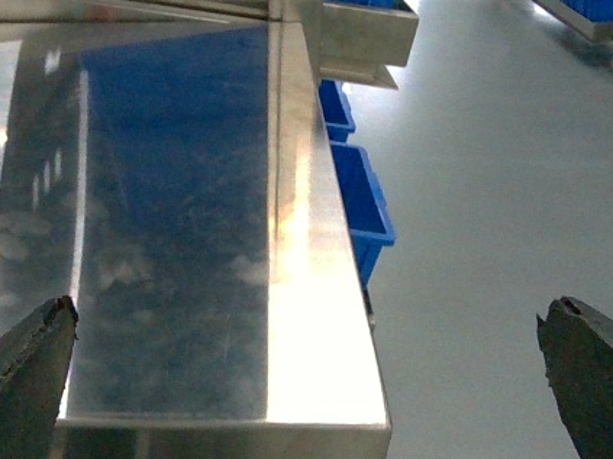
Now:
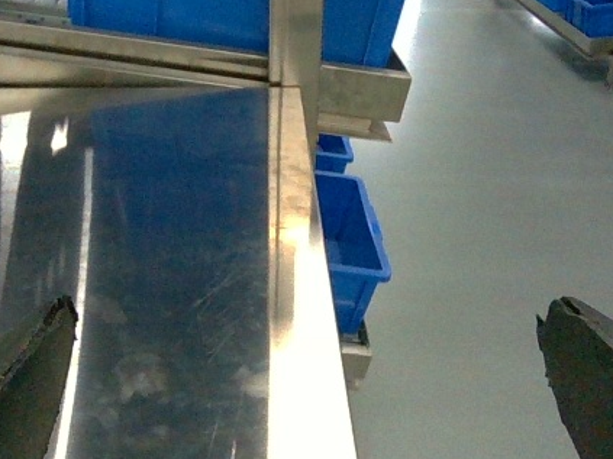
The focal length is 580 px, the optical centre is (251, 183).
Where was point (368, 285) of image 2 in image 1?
[372, 249]
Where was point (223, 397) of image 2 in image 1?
[217, 284]
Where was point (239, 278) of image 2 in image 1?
[236, 178]
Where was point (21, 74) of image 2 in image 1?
[7, 9]
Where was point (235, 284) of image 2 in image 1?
[231, 183]
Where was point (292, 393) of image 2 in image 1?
[296, 280]
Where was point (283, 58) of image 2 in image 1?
out of view
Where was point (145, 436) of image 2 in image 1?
[126, 320]
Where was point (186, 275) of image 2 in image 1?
[177, 176]
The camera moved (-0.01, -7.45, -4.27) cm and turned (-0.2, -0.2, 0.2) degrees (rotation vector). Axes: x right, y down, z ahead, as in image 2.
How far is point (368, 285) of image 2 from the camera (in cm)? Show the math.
In image 1: (372, 249)
Lens distortion: small
Without the rotation = (372, 249) rotated by (0.2, 0.2, -0.2) degrees = (374, 247)
Parallax in y = 247 - 285 = -38 px
Pixels from centre = 247 - 183 = 64 px
Depth = (focal length * move down - pixels from centre * move ahead) / parallax = (580 * (-7.45) - 64 * (-4.27)) / (-38) = (-4321 - (-273.28)) / (-38) = -4047.72 / (-38) = 106.5 cm
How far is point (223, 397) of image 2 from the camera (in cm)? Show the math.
In image 1: (217, 284)
Lens distortion: small
Without the rotation = (217, 284) rotated by (0.2, 0.2, -0.2) degrees = (219, 282)
Parallax in y = 282 - 397 = -115 px
Pixels from centre = 282 - 183 = 99 px
Depth = (focal length * move down - pixels from centre * move ahead) / parallax = (580 * (-7.45) - 99 * (-4.27)) / (-115) = (-4321 - (-422.73)) / (-115) = -3898.27 / (-115) = 33.9 cm
